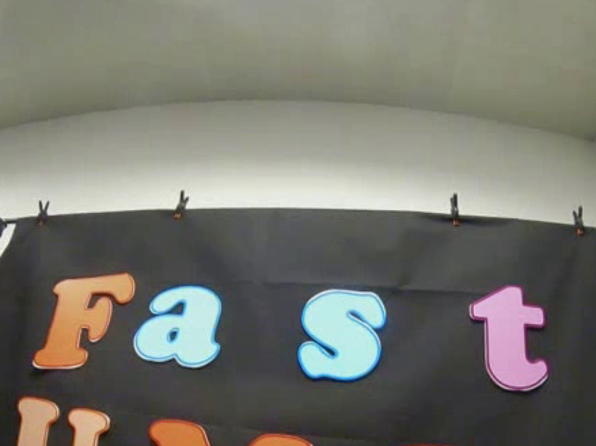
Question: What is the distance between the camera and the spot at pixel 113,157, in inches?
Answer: Depth: 86.8 in.

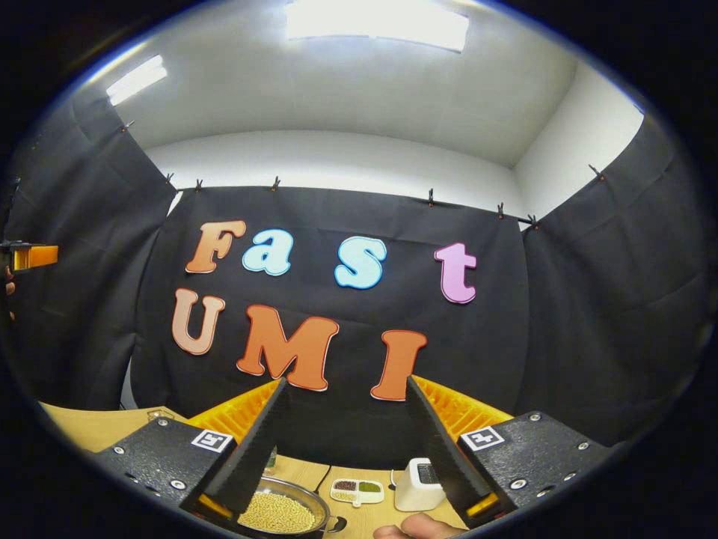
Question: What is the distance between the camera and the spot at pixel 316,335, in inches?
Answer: Depth: 30.7 in.

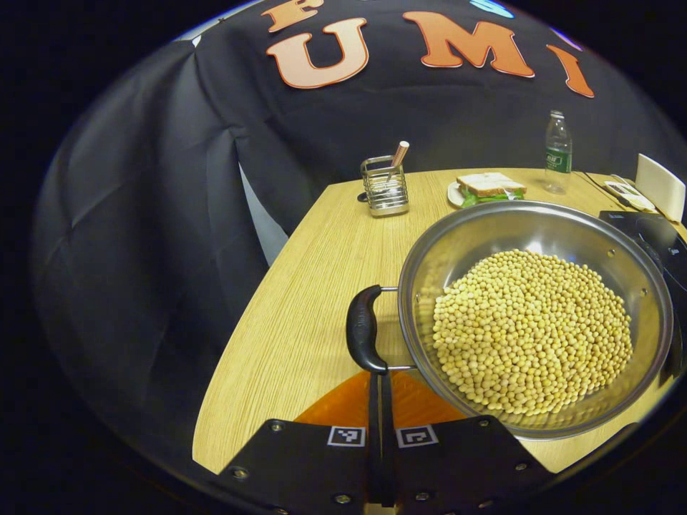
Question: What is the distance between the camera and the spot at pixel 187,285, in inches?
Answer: Depth: 22.7 in.

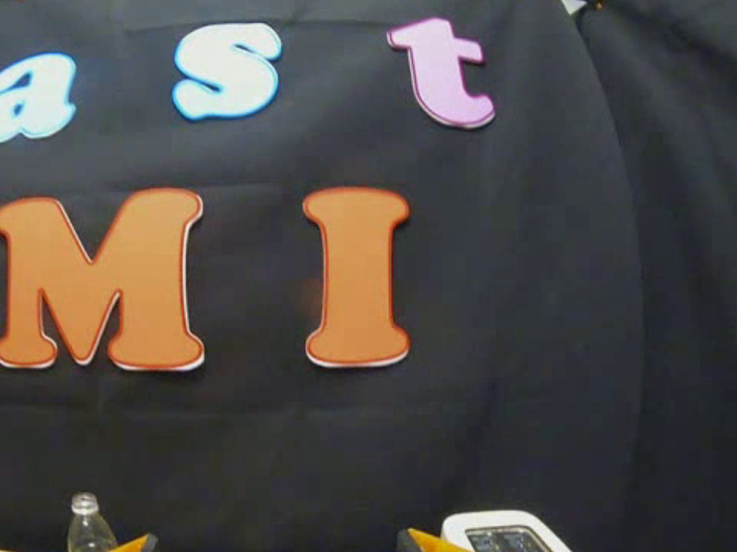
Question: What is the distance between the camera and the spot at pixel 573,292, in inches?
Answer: Depth: 31.3 in.

